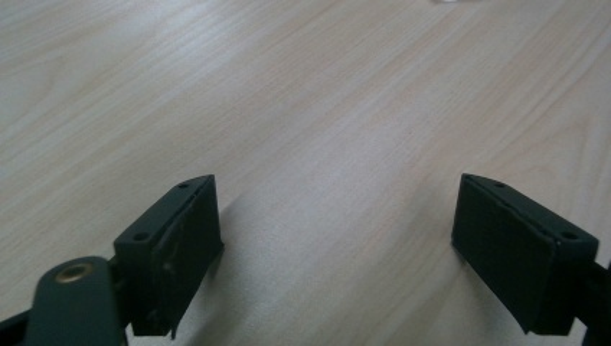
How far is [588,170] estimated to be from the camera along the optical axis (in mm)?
116

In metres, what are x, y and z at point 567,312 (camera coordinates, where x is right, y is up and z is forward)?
(0.052, -0.028, 0.062)

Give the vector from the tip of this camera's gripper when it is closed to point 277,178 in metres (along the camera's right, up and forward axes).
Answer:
(-0.020, 0.006, 0.000)

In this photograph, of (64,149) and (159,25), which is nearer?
(64,149)

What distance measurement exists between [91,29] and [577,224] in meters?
0.220

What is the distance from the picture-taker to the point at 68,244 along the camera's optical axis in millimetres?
103

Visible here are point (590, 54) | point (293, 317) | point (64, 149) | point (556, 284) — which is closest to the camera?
point (556, 284)

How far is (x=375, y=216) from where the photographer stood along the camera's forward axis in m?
0.107

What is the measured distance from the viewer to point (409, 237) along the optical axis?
104 millimetres

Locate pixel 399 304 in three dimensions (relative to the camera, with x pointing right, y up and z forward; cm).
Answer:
(2.8, -4.0, 9.5)

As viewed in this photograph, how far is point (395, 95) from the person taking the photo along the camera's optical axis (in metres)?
0.132

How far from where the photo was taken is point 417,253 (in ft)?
0.334

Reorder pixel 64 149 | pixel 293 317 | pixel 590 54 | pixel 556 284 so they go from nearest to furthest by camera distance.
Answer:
pixel 556 284, pixel 293 317, pixel 64 149, pixel 590 54

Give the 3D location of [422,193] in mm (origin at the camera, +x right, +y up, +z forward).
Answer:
(42, -7, 111)

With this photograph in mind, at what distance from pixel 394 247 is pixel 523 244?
42mm

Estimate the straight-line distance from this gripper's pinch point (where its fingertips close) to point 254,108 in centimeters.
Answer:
4.8

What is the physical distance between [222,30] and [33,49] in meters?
0.087

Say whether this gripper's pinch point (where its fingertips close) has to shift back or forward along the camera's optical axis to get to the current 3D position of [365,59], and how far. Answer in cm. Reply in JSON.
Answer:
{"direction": "forward", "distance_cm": 2.8}

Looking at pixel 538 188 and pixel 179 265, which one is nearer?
pixel 179 265

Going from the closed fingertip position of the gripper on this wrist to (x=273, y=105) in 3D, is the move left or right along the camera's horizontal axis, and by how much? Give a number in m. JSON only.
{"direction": "left", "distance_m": 0.023}

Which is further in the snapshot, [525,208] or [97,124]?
[97,124]

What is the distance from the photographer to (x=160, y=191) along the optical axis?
0.366ft

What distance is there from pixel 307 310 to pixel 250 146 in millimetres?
62

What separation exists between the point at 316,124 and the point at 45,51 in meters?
0.132

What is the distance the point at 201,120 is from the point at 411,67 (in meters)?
0.094

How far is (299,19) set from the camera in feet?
0.508

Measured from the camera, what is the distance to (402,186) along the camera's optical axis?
0.112m
